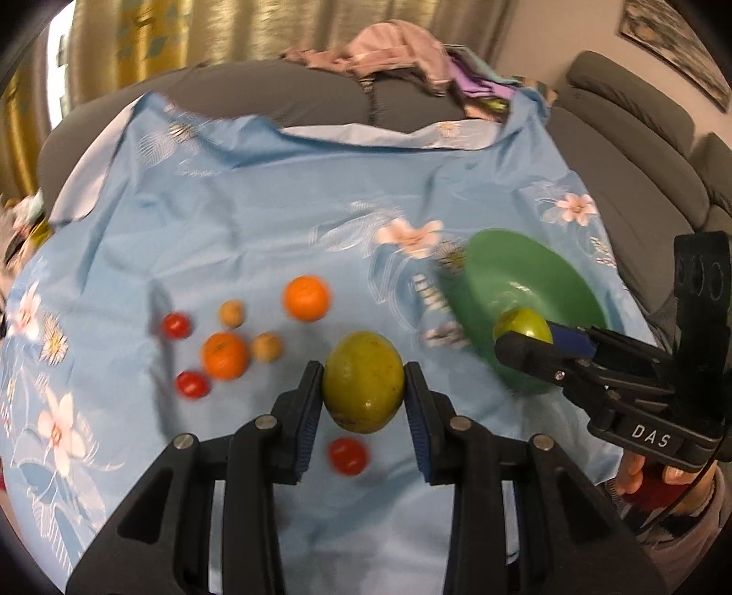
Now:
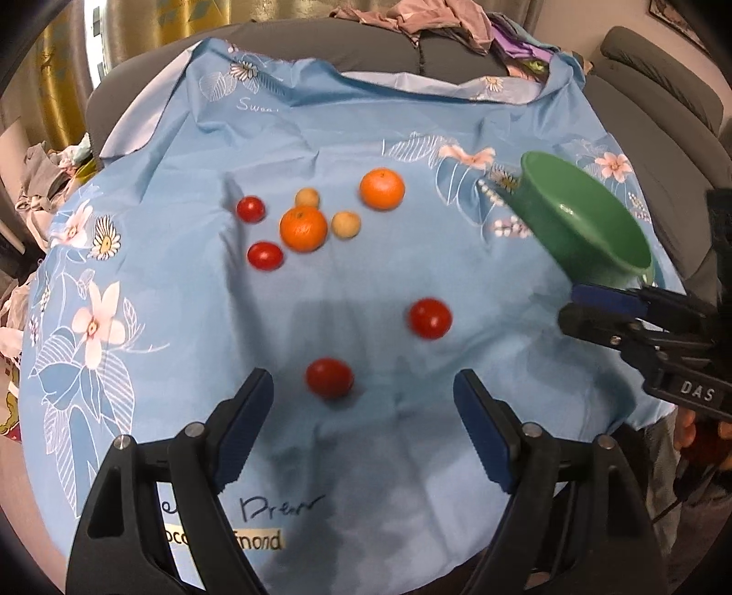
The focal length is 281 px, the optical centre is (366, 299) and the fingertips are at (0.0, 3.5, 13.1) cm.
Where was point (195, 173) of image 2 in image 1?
[128, 268]
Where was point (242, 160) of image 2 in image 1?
[170, 258]
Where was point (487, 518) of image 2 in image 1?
out of view
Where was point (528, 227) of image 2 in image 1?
[465, 334]
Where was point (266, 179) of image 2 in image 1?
[192, 284]
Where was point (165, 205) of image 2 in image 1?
[102, 311]
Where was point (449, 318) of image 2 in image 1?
[369, 457]
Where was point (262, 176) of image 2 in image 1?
[188, 281]
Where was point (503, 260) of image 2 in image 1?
[434, 373]
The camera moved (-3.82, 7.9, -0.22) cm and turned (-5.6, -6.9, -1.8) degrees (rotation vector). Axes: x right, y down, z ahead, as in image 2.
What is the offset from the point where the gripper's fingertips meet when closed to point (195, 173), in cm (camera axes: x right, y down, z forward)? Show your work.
Match in image 1: (128, 268)
Lens distortion: too large to triangulate
Depth by eye ≈ 22.7 cm
Right of the camera ≈ -17.6 cm
Down from the camera ≈ -12.9 cm
From the fingertips = (right, down, depth) - fingertips = (-17.6, -12.9, 22.7) - (0.0, 3.5, 13.1) = (-17.6, -16.4, 9.6) cm
Between the fingers? no
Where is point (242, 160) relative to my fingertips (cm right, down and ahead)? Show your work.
Match in image 1: (170, 258)
Lens distortion: too large to triangulate
Depth by eye ≈ 25.6 cm
Right of the camera ≈ -13.5 cm
Down from the camera ≈ -15.1 cm
From the fingertips = (right, down, depth) - fingertips = (-13.5, -15.1, 25.6) - (0.0, 3.5, 13.1) = (-13.5, -18.6, 12.5) cm
Between the fingers? no
